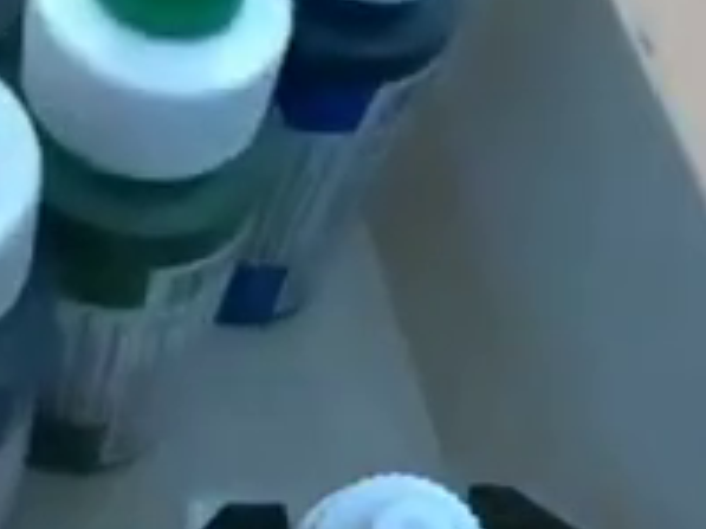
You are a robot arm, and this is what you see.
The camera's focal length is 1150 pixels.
Taking depth into account, what's the distance between the surface at <345, 147> and the surface at <477, 502>?
A. 76 millimetres
B. 158 millimetres
A. 76 millimetres
Estimate depth: the grey tray near <686, 456>.
A. 155 millimetres
B. 316 millimetres
A. 155 millimetres
Can you tell how far the surface at <477, 502> is from the camera?
A. 226 millimetres
B. 103 millimetres
C. 495 millimetres
D. 1085 millimetres
B. 103 millimetres
Give me the range from the camera to the surface at <530, 342>.
A. 185 millimetres
B. 304 millimetres
A. 185 millimetres
Depth estimate for the surface at <420, 214>, please.
A. 211 millimetres
B. 110 millimetres
C. 403 millimetres
D. 771 millimetres
A. 211 millimetres
What is the true 3D distance from the surface at <668, 360> to the grey tray near <686, 456>? No need to be exact.
13 millimetres
Quick one: depth of the surface at <79, 30>?
A. 112 millimetres
B. 231 millimetres
C. 479 millimetres
A. 112 millimetres
